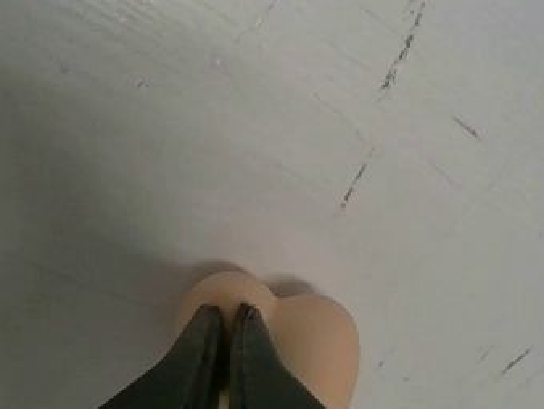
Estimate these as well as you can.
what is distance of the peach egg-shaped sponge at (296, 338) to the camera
6 inches
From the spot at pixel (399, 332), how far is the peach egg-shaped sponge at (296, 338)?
2 inches
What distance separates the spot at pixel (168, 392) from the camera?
4 inches
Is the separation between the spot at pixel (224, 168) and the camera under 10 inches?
Yes
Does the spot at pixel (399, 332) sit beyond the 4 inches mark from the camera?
Yes
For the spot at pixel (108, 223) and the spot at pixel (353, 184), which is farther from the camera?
The spot at pixel (353, 184)
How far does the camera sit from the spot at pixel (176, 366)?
4 inches
